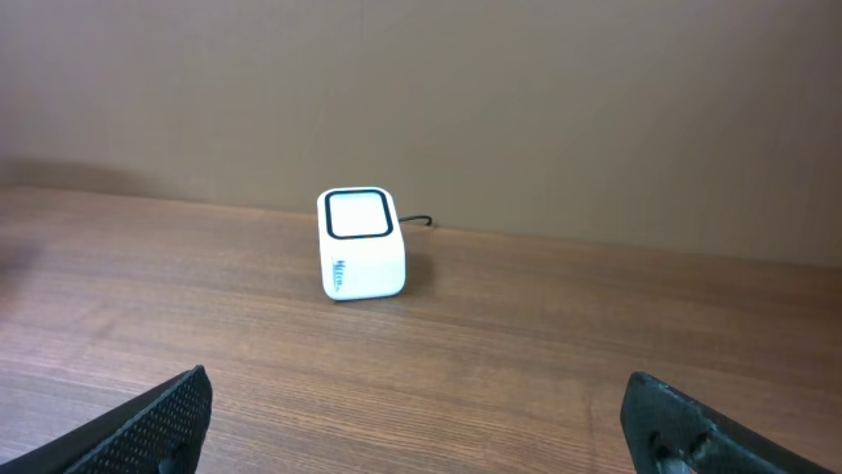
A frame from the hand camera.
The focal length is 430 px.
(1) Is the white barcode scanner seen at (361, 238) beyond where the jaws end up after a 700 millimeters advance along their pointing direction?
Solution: No
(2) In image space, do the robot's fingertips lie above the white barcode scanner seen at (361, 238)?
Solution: No
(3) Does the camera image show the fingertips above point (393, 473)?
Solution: Yes
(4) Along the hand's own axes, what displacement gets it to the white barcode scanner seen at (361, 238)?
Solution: Left 63 millimeters / down 125 millimeters / forward 349 millimeters
